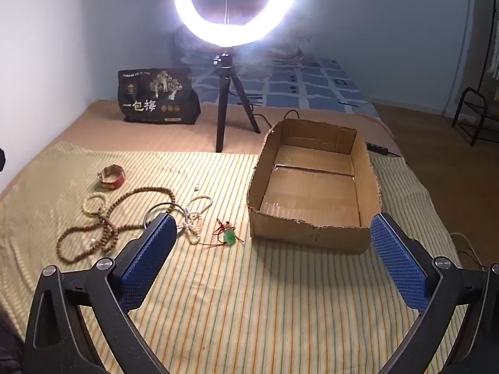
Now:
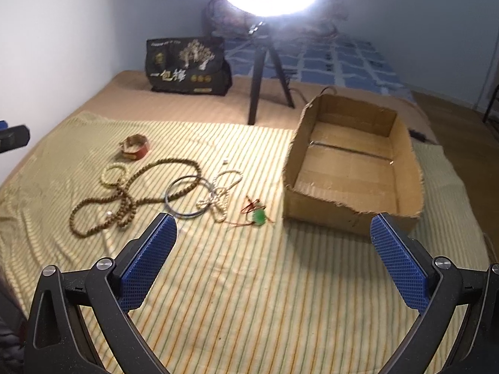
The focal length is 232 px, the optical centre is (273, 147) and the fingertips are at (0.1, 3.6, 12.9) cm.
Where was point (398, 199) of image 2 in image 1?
[360, 212]
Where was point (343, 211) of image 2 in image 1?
[303, 227]
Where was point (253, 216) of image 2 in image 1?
[224, 237]
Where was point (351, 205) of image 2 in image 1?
[311, 221]
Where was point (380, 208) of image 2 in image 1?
[341, 222]
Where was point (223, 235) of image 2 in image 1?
[199, 256]
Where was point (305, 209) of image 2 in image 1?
[270, 228]
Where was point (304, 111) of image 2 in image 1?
[266, 137]
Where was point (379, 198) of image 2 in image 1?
[341, 213]
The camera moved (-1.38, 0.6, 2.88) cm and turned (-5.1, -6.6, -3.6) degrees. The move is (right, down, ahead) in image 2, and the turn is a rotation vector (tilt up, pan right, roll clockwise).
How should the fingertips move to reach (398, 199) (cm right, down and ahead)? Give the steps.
Match in image 1: (360, 212)
Lens distortion: too large to triangulate
Estimated depth ≈ 29.6 cm
Right of the camera ≈ 18.3 cm
Down from the camera ≈ 7.5 cm
Offset = (right, down, depth) - fingertips = (18.3, 7.5, 29.6) - (0.1, 3.6, 12.9) = (18.2, 3.9, 16.7) cm
Between the fingers? no
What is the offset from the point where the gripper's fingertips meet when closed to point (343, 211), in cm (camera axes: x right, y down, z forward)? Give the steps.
Match in image 1: (303, 227)
Lens distortion: too large to triangulate
Estimated depth ≈ 22.4 cm
Right of the camera ≈ 7.2 cm
Down from the camera ≈ 6.6 cm
Offset = (right, down, depth) - fingertips = (7.2, 6.6, 22.4) - (0.1, 3.6, 12.9) = (7.1, 3.0, 9.5) cm
Between the fingers? no
